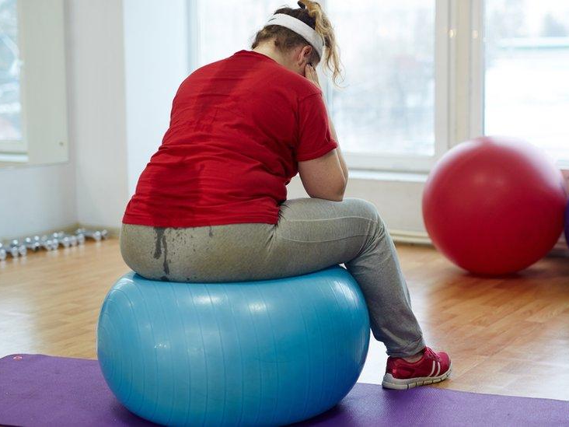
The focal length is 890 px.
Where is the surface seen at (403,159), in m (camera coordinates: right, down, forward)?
(0.67, -0.30, 4.99)

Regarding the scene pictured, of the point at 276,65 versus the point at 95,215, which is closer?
the point at 276,65

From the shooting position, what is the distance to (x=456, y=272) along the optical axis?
13.4ft

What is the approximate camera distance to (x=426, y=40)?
15.9ft

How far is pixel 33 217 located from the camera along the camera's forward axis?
511 cm

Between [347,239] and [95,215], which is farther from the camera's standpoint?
[95,215]

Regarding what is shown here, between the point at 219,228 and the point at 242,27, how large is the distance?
3673mm

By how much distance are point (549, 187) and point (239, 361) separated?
85.8 inches

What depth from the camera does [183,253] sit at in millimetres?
2113

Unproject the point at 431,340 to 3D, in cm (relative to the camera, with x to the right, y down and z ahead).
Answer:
(50, 43, 300)

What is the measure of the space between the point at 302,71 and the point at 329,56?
0.09 metres

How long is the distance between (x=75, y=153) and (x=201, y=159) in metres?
3.37

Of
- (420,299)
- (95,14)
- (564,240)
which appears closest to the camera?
(420,299)

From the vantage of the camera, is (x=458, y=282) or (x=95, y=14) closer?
(x=458, y=282)

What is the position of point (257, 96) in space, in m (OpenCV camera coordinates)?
(-0.06, -0.28, 2.16)

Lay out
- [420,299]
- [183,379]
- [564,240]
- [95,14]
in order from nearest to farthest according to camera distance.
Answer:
[183,379], [420,299], [564,240], [95,14]

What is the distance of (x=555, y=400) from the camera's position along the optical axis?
2339 mm

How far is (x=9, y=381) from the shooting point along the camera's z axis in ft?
8.49

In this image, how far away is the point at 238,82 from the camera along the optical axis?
2.19 m

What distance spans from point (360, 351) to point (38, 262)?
107 inches

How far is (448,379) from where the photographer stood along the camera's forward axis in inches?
101

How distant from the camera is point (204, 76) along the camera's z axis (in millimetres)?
2255

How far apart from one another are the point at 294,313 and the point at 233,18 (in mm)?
3792
